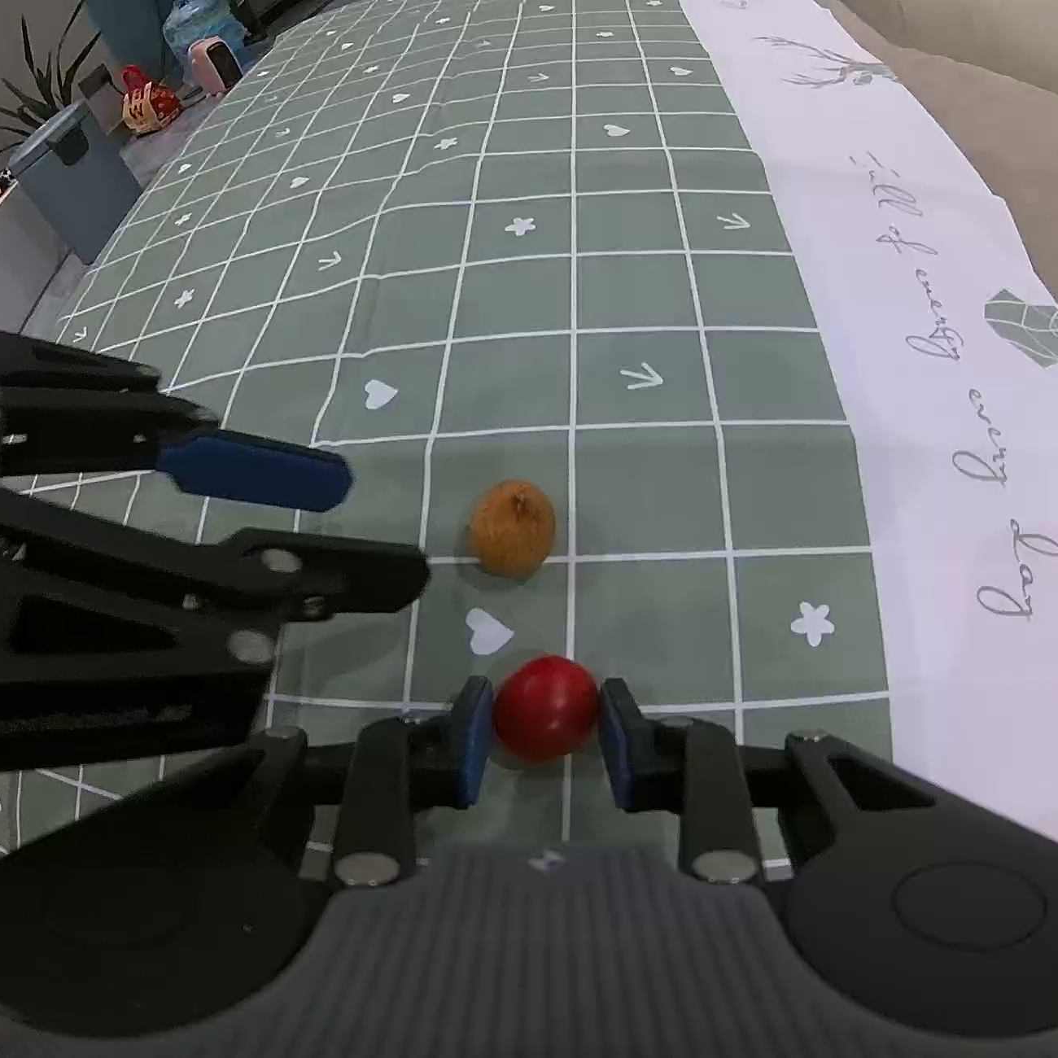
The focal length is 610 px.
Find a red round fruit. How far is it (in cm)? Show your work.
Position in the image: (545, 706)
Endpoints: (544, 655), (544, 762)
Size in pixels = 762 − 655 = 107 px
True size ≈ 2.6 cm
Distance = focal length × true size / size in pixels = 610 × 2.6 / 107 = 14.8 cm
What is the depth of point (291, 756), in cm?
8.5
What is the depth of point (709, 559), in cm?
18.5
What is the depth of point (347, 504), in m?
0.21
